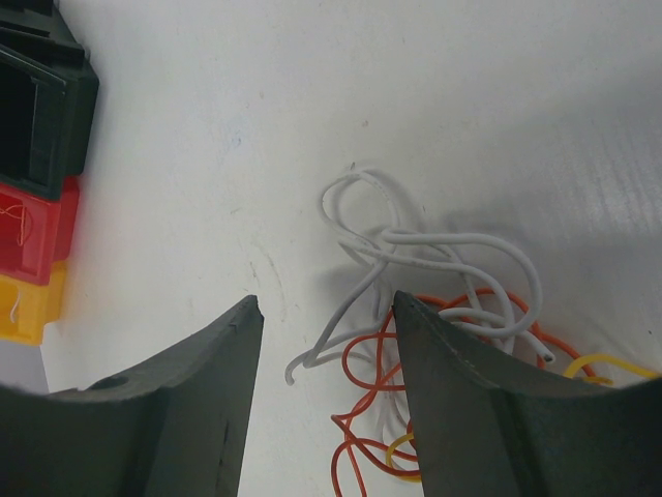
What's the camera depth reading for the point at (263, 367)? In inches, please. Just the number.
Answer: 8.6
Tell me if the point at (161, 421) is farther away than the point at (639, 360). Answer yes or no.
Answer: No.
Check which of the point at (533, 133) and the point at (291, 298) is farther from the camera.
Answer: point at (291, 298)
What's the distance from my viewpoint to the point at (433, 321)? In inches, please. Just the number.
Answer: 4.4
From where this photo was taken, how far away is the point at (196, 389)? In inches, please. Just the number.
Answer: 3.0
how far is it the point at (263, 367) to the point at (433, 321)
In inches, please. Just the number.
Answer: 5.2
